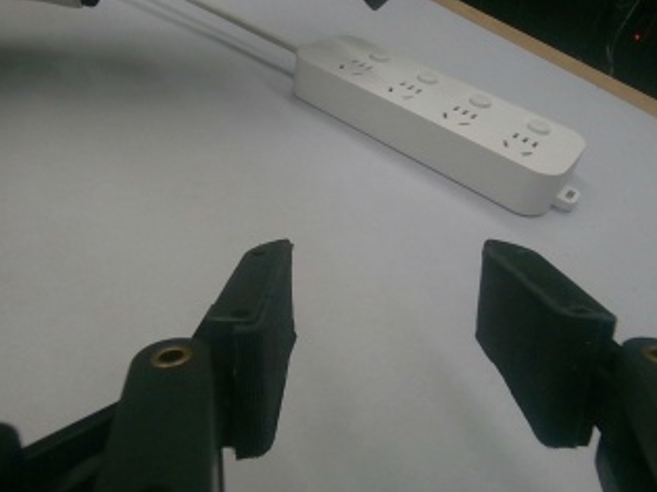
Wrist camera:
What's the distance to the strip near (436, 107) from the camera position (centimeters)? 28.6
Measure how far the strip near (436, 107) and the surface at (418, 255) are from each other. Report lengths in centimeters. 11.0
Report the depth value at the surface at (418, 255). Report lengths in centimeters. 23.2
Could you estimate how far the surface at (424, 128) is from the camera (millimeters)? 277
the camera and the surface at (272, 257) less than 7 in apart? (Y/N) Y.
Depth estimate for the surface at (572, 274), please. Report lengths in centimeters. 23.5
